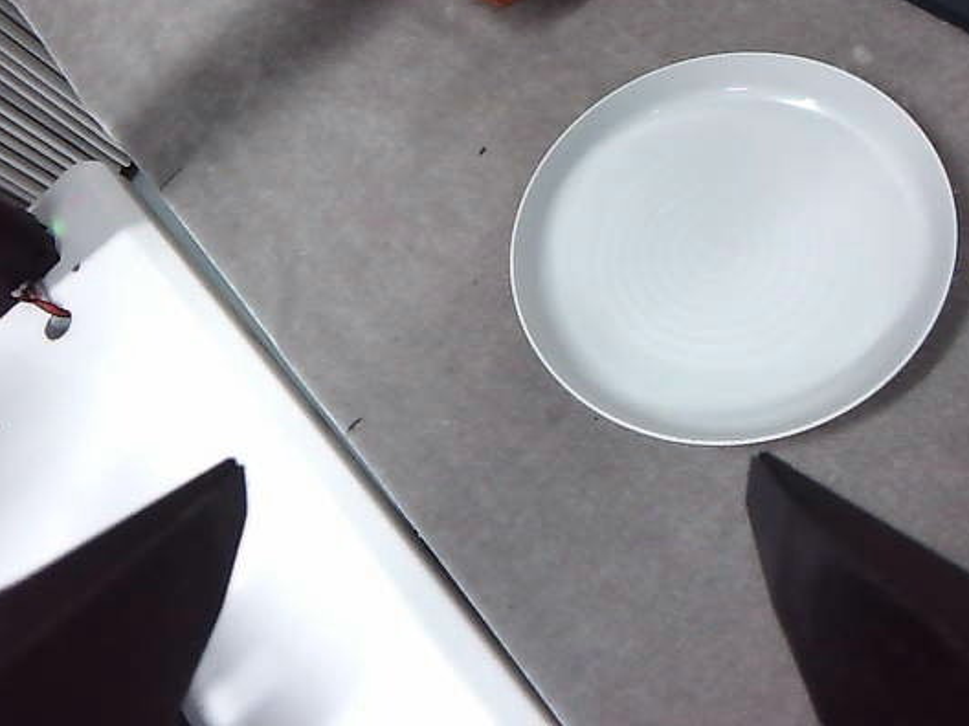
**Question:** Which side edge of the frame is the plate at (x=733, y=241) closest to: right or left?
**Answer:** right

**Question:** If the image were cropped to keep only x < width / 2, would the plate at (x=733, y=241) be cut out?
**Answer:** yes

